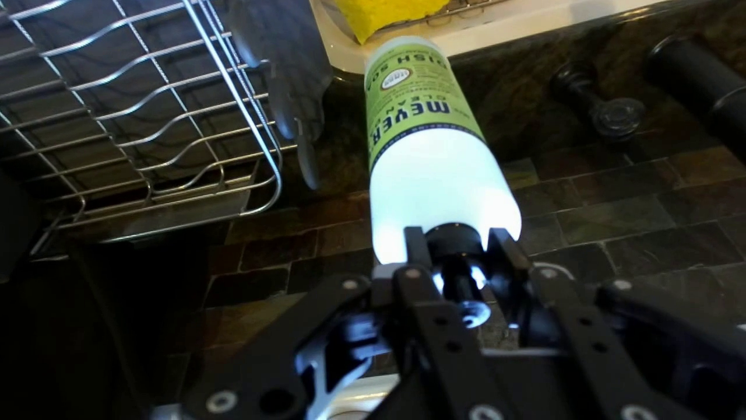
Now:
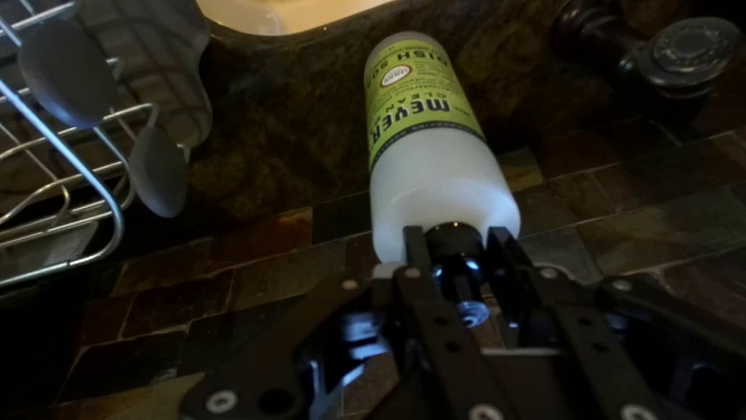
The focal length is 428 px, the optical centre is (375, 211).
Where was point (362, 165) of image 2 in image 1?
hidden
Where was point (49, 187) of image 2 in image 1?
[214, 165]
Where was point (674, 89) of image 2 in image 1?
[610, 136]
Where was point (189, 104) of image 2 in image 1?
[309, 117]
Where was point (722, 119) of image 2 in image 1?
[663, 148]
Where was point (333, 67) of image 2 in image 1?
hidden
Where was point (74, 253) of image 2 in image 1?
[240, 208]
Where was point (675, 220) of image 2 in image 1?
[619, 213]
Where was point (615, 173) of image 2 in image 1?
[586, 180]
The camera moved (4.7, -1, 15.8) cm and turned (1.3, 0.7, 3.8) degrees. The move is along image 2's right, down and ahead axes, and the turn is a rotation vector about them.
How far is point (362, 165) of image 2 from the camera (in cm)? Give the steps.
Match in image 1: hidden, so can't triangulate
Depth ≈ 37.1 cm
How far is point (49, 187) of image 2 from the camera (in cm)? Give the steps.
Match in image 1: (214, 165)
Lens distortion: small
Without the rotation = (214, 165) rotated by (-1.3, -0.7, -3.8) degrees = (206, 186)
Parallax in x = 206 − 49 = 157 px
Pixels from centre = 206 − 375 = -169 px
Depth = (focal length × move right − pixels from centre × move ahead) ÷ parallax = (428 × 4.7 − (-169) × 15.8) ÷ 157 = (2011.6 − (-2670.2)) ÷ 157 = 4681.8 ÷ 157 = 29.8 cm
